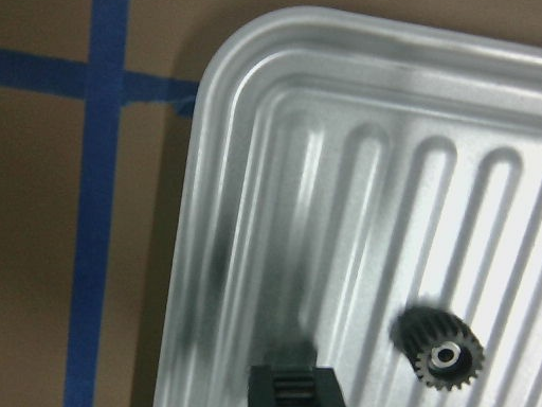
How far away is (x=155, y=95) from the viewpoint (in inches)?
5.50

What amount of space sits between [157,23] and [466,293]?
0.402 feet

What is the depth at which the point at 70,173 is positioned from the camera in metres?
0.14

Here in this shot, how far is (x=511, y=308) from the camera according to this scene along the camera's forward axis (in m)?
0.16

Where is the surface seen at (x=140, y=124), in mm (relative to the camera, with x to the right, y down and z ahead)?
(-38, -23, 141)

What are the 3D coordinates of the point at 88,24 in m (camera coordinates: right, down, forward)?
(-0.050, -0.049, 0.135)

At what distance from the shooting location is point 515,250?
0.505 feet

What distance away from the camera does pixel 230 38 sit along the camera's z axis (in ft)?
0.42

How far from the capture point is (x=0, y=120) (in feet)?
0.46

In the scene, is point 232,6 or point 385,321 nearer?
point 232,6

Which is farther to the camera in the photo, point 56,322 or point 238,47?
point 56,322

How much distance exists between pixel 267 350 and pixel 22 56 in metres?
0.11

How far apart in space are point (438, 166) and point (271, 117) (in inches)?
2.02

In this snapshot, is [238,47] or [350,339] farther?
[350,339]

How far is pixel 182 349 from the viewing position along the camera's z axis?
0.15 m

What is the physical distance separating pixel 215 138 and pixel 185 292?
0.05 metres

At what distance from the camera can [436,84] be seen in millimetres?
142

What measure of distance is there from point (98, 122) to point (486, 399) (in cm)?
15.3

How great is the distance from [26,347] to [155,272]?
0.163ft

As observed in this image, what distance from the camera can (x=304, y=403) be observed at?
0.14 meters

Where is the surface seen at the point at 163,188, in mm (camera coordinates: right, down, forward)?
(-32, -5, 146)
